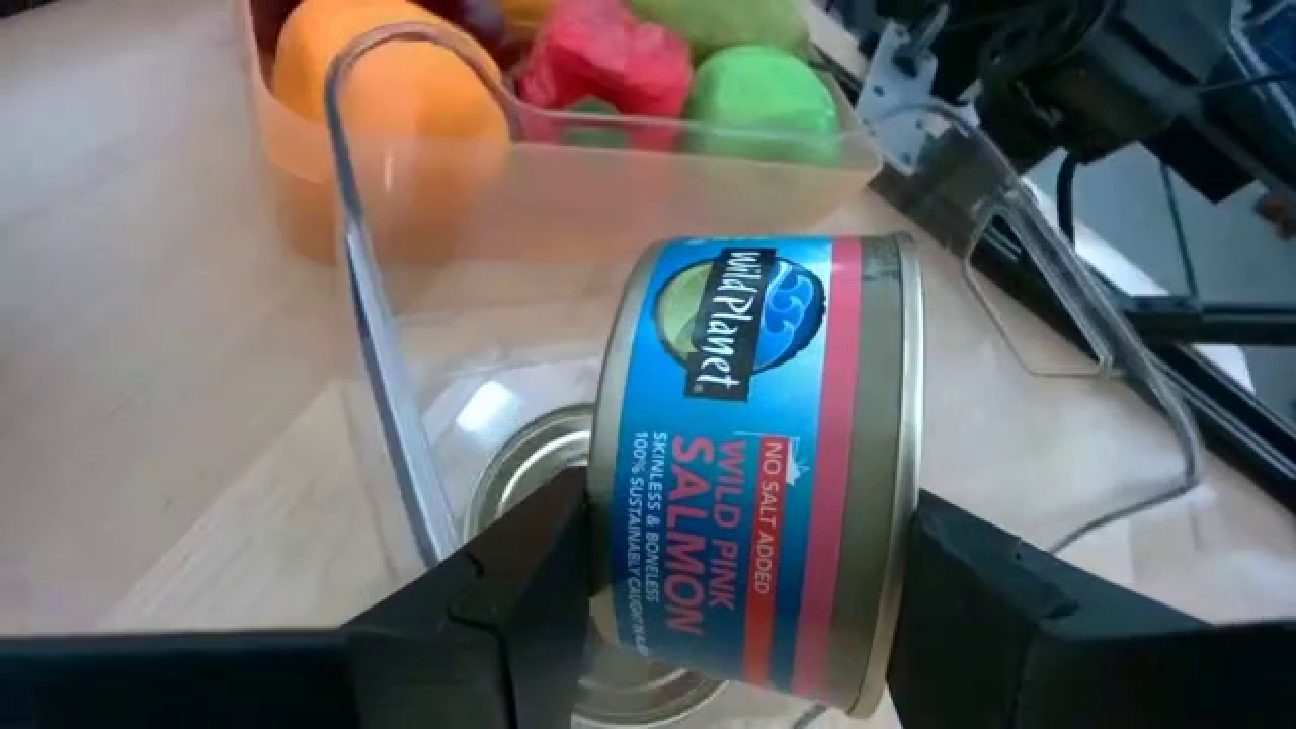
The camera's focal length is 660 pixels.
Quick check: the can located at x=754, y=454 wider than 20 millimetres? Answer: yes
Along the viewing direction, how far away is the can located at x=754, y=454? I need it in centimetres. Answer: It's about 8.4 centimetres away.
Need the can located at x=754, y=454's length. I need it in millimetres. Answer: I'd put the can located at x=754, y=454 at 65 millimetres.
